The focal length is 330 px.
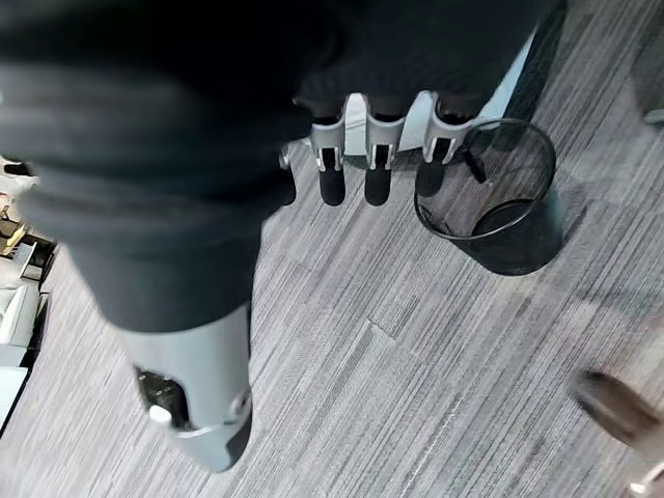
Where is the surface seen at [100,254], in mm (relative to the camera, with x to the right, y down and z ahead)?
(-33, -1, 49)

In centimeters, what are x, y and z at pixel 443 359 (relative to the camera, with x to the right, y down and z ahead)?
(25.3, 19.3, 65.9)

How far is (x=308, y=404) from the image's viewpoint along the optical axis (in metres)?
0.830

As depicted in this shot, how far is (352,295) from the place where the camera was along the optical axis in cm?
85.7

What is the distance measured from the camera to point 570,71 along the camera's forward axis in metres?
0.682

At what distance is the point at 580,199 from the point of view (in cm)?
60.0

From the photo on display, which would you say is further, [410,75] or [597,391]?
[597,391]

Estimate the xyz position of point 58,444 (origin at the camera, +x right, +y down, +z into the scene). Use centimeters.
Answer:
(-143.8, 101.0, 181.0)

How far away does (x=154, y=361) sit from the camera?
61 millimetres

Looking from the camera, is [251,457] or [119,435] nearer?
[251,457]

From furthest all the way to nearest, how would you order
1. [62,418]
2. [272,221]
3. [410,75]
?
1. [62,418]
2. [272,221]
3. [410,75]

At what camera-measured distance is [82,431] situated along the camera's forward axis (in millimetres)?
1659

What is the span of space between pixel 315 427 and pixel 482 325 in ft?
1.497

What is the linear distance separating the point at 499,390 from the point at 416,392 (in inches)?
6.09

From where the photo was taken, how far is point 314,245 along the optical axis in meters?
1.011

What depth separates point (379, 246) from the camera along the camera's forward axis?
0.852 meters

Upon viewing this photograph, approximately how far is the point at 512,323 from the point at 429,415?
9.32 inches

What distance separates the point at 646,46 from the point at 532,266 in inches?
18.77

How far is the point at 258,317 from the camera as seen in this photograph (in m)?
1.071

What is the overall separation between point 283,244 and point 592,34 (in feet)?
2.997

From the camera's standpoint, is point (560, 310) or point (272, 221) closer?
point (560, 310)

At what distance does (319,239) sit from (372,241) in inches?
7.87

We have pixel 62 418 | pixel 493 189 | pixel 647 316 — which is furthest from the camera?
pixel 62 418
